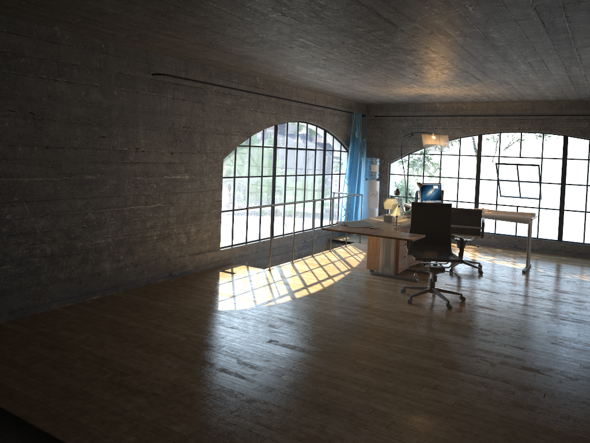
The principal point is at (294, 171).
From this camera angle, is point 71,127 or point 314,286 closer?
point 71,127

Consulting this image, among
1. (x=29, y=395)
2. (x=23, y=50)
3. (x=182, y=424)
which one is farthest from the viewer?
(x=23, y=50)

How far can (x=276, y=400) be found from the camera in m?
3.07

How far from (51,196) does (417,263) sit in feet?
15.3

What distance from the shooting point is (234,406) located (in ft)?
9.78

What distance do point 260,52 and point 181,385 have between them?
10.8ft

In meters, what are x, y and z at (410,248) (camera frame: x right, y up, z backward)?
(1.21, -0.80, -5.31)

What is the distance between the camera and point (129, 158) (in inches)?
207

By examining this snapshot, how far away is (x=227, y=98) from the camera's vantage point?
6.52 metres

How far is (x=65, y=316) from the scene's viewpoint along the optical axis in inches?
174

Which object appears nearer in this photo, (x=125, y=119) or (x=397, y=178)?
(x=125, y=119)

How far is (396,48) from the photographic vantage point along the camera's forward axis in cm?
477

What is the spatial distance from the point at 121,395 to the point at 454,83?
559cm

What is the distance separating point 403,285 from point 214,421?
358 cm

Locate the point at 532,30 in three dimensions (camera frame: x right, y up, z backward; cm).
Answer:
(183, 110, -393)

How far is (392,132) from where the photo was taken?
32.4 feet

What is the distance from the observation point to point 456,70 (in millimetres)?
5809

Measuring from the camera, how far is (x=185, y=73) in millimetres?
5857

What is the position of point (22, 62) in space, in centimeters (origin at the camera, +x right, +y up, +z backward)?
(-228, 91, -425)

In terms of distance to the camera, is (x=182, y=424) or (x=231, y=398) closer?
(x=182, y=424)

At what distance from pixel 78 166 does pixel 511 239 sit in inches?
280

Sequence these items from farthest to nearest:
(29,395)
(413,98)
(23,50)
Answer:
(413,98) > (23,50) > (29,395)

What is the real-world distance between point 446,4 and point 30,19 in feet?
10.9
